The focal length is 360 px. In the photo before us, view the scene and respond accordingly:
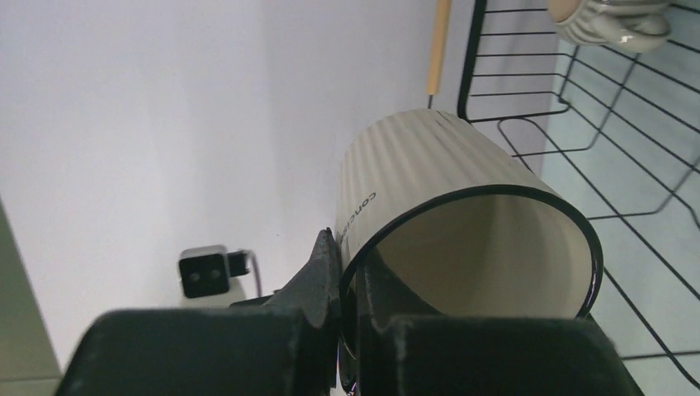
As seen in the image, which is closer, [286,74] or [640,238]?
[640,238]

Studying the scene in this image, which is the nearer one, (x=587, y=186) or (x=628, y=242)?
(x=628, y=242)

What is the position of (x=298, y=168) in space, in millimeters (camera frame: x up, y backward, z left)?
(51, -620, 95)

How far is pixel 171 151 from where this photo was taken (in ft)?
1.965

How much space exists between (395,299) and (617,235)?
1.487 feet

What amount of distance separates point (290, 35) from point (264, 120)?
0.458ft

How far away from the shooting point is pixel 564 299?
0.126 m

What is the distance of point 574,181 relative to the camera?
49.1 cm

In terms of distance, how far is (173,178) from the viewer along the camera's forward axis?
61.4 centimetres

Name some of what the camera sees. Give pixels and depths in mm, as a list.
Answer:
- grey striped ribbed cup (615,16): 314 mm

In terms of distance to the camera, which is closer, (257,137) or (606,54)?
(606,54)

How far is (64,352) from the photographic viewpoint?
0.720m

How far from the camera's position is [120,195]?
0.621m

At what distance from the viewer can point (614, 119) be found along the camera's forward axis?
0.414 meters

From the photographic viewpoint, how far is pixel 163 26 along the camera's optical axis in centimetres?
53.7

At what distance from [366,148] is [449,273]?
2.74 inches

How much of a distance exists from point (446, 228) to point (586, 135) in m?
0.402

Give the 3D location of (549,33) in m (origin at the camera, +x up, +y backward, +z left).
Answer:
(0.233, -0.499, -0.278)
